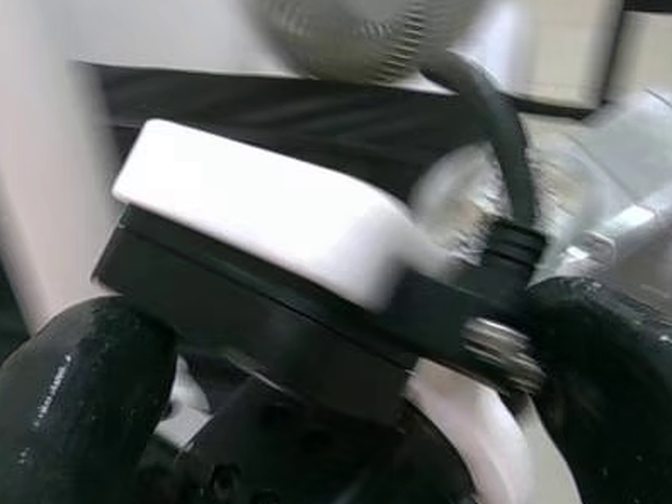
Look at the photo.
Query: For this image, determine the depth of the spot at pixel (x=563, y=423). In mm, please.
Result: Approximately 88mm
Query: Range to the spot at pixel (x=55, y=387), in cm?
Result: Approximately 6.6cm
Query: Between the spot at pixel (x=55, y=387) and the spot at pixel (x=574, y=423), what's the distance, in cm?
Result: Approximately 6.0cm
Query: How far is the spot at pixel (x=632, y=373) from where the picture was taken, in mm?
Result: Approximately 75mm
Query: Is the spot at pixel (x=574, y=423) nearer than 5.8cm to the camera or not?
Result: No
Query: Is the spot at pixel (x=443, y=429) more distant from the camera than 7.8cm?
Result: Yes
